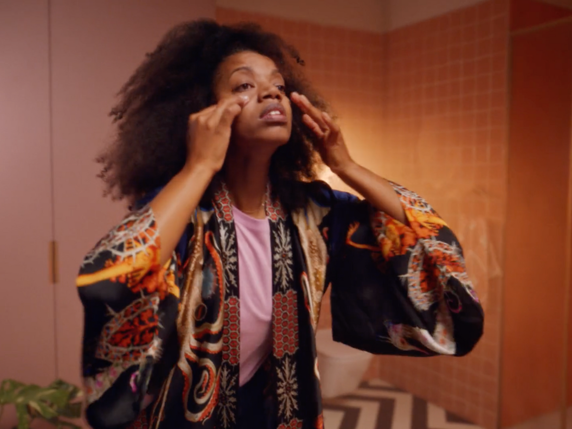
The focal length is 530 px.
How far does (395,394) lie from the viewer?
9.43 feet

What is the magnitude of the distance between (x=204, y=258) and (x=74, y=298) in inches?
59.3

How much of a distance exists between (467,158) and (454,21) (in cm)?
67

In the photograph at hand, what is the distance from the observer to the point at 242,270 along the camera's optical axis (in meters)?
0.88

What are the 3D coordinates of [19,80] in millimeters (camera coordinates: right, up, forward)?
(-979, 493, 1986)

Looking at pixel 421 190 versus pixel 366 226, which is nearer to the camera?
pixel 366 226

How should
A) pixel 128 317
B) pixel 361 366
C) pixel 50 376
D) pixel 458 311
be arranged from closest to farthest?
pixel 128 317 < pixel 458 311 < pixel 50 376 < pixel 361 366

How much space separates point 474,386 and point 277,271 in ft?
6.45

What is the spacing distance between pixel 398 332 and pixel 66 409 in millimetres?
1386

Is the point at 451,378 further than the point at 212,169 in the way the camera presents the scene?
Yes

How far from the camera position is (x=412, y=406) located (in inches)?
107

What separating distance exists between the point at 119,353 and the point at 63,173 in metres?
1.56

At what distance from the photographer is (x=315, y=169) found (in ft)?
3.62

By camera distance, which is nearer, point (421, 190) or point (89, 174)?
point (89, 174)

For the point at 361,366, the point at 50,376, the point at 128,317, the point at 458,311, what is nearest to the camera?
the point at 128,317

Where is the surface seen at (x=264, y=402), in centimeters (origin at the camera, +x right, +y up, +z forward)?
(-4, -32, 90)

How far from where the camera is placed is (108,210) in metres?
2.18

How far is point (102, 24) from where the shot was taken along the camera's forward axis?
2140 mm

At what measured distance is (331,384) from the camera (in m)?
2.49

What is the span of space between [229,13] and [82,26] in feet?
2.30

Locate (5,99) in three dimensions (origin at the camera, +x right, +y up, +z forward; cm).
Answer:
(-102, 42, 197)

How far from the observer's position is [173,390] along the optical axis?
0.80 m

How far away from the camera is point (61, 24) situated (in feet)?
6.74
